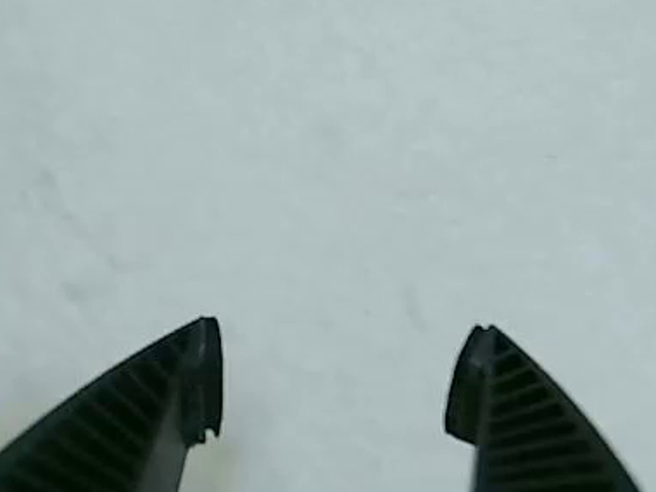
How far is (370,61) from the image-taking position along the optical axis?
0.234 meters

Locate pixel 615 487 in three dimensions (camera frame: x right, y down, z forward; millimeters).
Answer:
(34, 29, 97)

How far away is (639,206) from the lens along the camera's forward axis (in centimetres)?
21.9

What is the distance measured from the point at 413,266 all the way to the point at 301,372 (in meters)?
0.042

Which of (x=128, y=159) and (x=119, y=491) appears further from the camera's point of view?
(x=128, y=159)

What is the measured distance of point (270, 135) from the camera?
0.227 meters

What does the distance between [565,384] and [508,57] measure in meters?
0.095

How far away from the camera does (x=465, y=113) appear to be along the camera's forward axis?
8.98 inches

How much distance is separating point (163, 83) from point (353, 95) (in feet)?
0.189

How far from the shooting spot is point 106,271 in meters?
0.216

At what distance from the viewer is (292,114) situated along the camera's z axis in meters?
0.229

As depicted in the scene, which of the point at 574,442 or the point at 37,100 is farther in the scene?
the point at 37,100

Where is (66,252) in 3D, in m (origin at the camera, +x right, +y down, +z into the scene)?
(-0.075, 0.002, 0.218)

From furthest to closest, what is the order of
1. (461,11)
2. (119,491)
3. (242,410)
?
1. (461,11)
2. (242,410)
3. (119,491)

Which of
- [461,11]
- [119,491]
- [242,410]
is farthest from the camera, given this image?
[461,11]

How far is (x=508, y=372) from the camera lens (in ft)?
0.399

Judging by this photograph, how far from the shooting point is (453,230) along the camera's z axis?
0.715ft

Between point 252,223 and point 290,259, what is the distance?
0.60 inches

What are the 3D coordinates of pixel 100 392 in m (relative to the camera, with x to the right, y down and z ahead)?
(-0.033, 0.022, 0.113)

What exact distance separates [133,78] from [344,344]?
0.103 m

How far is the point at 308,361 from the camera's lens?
20.7cm

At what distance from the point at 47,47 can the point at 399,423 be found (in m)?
0.155

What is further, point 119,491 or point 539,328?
point 539,328
